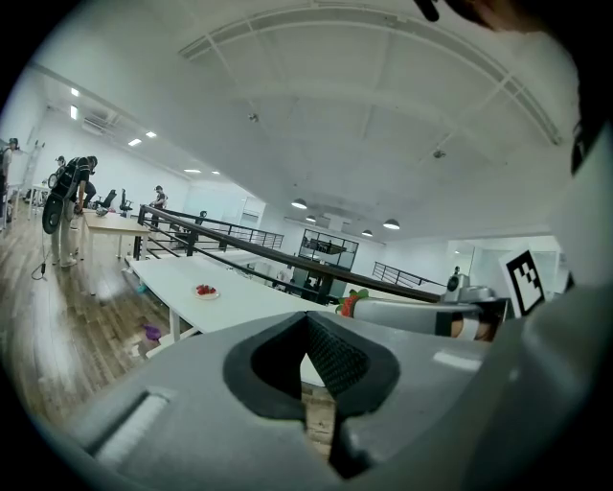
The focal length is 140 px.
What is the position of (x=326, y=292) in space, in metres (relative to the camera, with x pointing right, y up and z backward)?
(0.156, -0.373, -1.078)

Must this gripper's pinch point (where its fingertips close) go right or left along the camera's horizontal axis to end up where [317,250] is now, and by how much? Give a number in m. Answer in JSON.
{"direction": "right", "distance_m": 0.732}

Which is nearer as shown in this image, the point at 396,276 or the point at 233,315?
the point at 233,315

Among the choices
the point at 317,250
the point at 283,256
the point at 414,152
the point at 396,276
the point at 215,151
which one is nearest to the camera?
the point at 283,256

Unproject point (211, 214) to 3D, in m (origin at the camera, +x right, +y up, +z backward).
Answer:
(-4.547, 1.412, -6.156)

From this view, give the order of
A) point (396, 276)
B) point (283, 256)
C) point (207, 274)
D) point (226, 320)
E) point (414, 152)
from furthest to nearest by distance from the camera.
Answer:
point (396, 276) → point (414, 152) → point (283, 256) → point (207, 274) → point (226, 320)

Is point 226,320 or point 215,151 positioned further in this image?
point 215,151

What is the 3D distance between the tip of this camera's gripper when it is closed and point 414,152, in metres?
3.67

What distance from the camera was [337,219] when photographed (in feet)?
24.48

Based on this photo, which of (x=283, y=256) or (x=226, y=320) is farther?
(x=283, y=256)

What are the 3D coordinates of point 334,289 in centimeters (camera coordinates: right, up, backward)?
(190.8, -301.5, -923.7)

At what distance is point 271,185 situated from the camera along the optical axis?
18.703 feet

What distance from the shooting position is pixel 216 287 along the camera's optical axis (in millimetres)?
783

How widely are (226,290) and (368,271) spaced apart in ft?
30.11

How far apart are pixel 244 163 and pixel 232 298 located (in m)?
4.12

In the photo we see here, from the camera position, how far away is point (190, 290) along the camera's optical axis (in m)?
0.63

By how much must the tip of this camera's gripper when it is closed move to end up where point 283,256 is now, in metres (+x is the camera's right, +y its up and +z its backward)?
(-0.182, -0.048, -1.023)

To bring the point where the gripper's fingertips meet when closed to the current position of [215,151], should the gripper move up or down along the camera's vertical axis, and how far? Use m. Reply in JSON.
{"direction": "up", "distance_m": 2.104}

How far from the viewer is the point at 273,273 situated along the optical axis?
30.912ft

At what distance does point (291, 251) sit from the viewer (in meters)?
9.40

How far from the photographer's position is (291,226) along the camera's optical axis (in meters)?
9.36

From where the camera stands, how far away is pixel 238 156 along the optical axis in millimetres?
3262

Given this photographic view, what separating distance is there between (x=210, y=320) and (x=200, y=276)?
1.505ft

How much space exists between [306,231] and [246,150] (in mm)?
6348

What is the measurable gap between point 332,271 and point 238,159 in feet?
12.74

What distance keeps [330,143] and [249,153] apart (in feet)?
7.40

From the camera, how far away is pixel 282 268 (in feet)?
30.78
